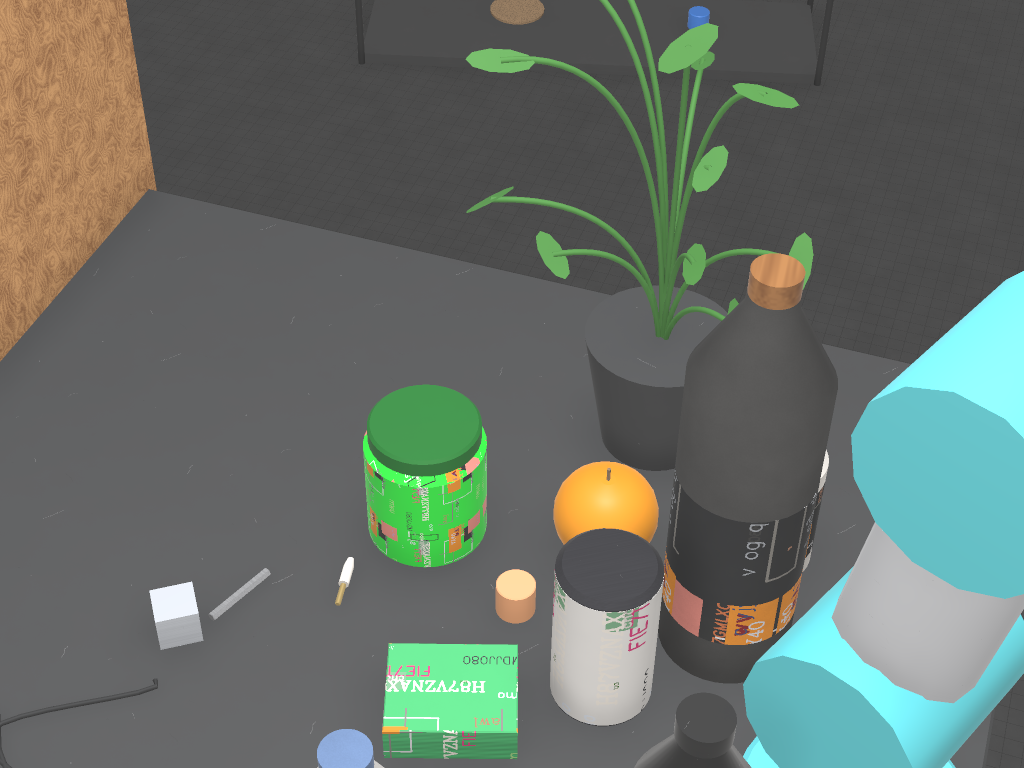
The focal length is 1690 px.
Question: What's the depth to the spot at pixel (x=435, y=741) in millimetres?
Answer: 1045 mm

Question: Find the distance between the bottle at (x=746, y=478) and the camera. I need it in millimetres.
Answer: 974 mm

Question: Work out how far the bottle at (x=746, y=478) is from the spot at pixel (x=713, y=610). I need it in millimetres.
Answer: 121 mm

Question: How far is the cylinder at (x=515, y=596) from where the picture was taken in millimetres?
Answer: 1122 mm

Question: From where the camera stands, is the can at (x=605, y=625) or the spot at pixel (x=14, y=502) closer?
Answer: The can at (x=605, y=625)

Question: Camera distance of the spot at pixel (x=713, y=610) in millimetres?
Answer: 1058 mm

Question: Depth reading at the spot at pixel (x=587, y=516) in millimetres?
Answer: 1135 mm

